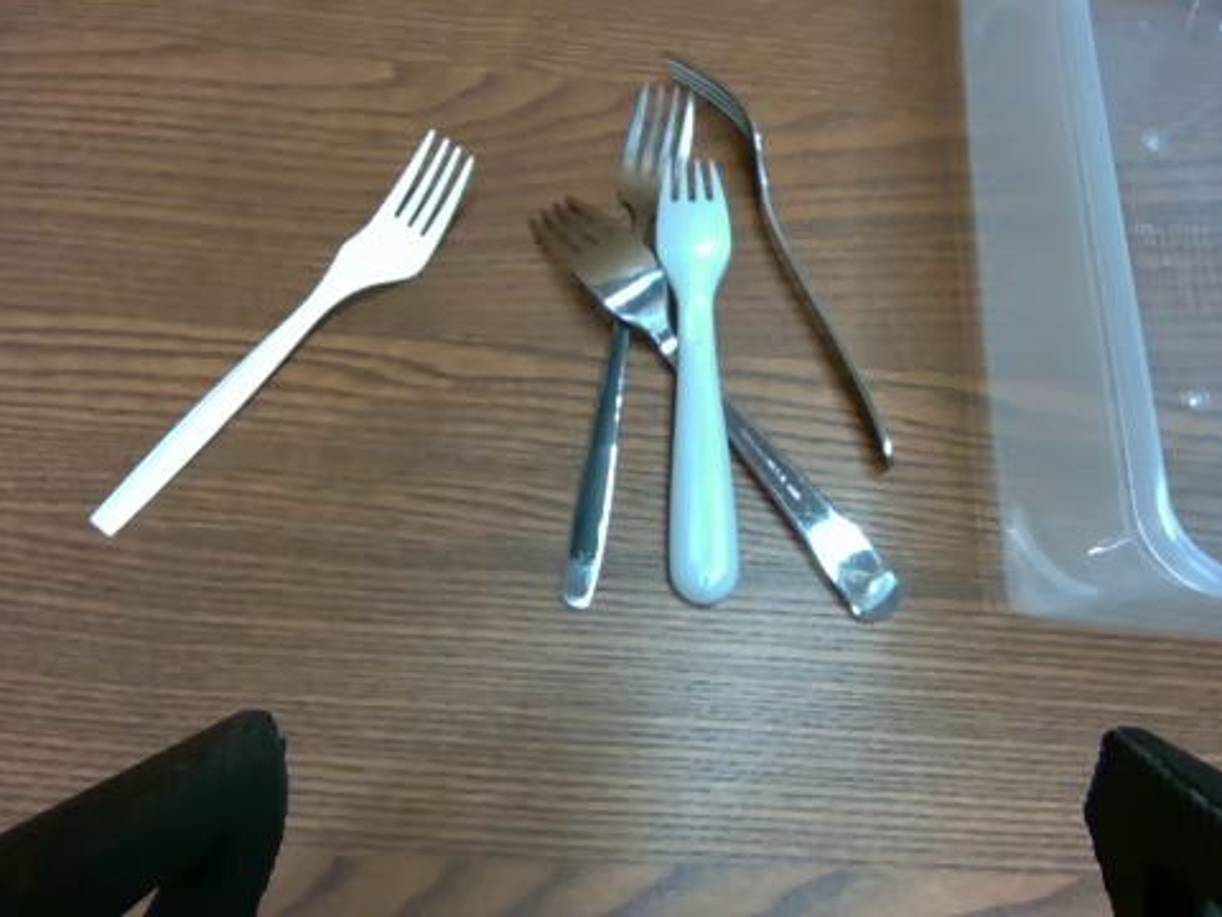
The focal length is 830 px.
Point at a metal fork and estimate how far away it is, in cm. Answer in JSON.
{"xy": [686, 75], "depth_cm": 33.4}
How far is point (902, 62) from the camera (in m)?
0.35
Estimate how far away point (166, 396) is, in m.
0.27
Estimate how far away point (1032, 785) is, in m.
0.25
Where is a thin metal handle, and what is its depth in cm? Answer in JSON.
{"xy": [591, 520], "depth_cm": 26.8}
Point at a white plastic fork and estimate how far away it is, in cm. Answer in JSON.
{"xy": [693, 212], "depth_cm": 28.6}
